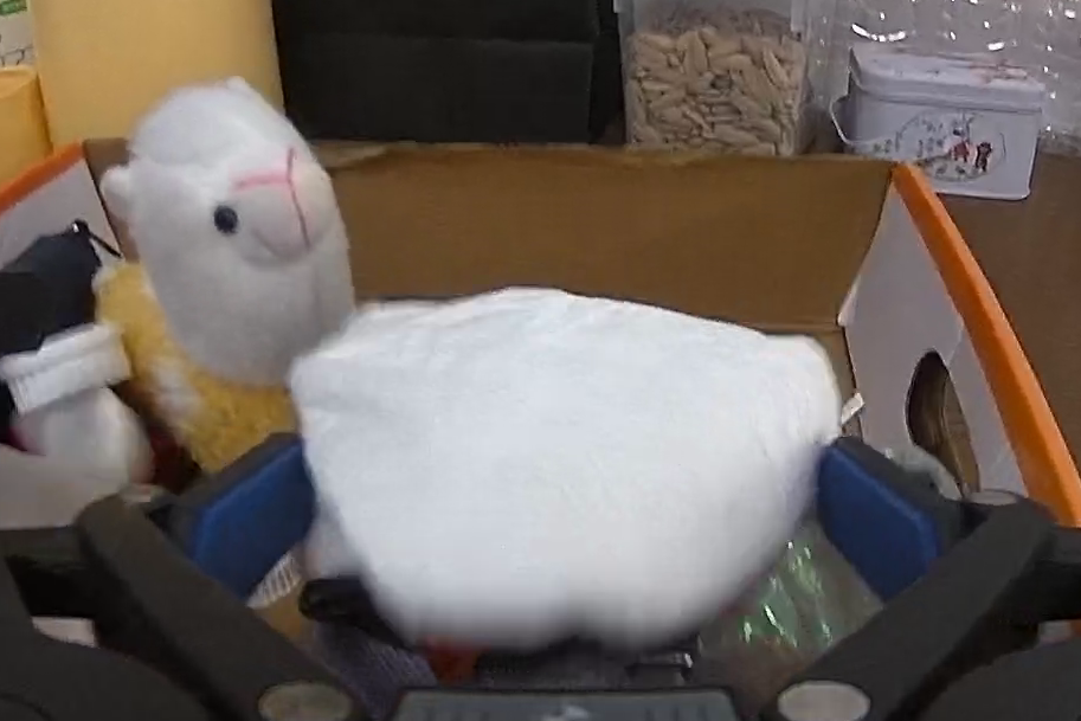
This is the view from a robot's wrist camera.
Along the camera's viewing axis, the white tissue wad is 12.3 cm out.
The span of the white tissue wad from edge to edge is 7.8 cm.
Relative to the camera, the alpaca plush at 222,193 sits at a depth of 18.8 cm.
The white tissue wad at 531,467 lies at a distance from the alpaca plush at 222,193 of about 10.6 cm.
